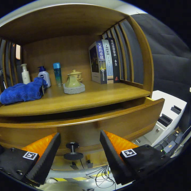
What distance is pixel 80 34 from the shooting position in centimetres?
44.3

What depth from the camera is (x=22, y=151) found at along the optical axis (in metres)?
0.046

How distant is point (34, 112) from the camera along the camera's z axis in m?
0.169

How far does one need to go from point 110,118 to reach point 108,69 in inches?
12.29

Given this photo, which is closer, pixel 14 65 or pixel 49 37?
pixel 14 65

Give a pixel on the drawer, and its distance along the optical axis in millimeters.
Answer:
(76,129), 137 millimeters

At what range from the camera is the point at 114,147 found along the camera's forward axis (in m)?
0.091

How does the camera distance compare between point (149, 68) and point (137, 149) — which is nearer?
point (137, 149)

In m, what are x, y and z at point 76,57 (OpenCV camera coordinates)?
(-0.108, -0.277, 0.495)

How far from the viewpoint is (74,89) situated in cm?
28.4

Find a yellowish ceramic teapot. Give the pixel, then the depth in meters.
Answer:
[73, 78], 0.313 meters

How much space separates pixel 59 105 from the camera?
7.99 inches

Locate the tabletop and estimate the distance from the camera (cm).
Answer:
(92, 98), 24.1 cm

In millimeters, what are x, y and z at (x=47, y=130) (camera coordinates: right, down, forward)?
(-80, 70, 122)

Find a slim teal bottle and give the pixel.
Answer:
(57, 73)

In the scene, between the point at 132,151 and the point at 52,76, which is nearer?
the point at 132,151

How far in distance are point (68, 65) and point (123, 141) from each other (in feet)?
1.738

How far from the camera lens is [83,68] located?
53.1 cm

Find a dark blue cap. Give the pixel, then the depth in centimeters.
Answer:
(41, 68), 39.2 centimeters

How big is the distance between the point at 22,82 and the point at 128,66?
0.573 m

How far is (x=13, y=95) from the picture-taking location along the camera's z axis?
19.0 cm

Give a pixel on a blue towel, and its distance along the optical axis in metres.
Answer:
(23, 92), 0.209 metres
